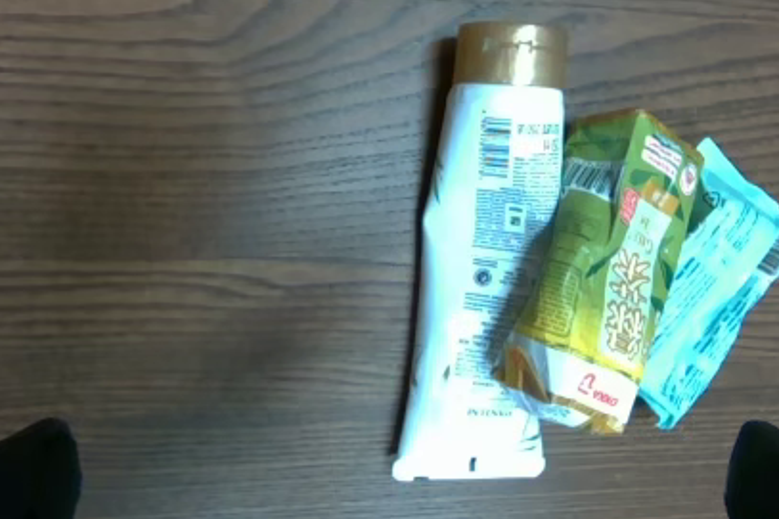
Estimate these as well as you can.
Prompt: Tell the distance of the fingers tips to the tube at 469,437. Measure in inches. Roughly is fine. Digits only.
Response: 8

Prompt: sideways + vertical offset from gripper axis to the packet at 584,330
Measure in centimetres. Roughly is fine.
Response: right 8, down 7

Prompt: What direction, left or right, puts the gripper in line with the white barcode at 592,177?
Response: right

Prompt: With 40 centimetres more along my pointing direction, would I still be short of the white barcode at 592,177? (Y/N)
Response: N

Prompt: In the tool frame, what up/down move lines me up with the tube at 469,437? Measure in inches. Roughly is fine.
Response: down 5

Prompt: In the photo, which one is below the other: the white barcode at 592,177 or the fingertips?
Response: the fingertips

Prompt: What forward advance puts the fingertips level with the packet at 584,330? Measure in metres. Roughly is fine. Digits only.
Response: 0.13

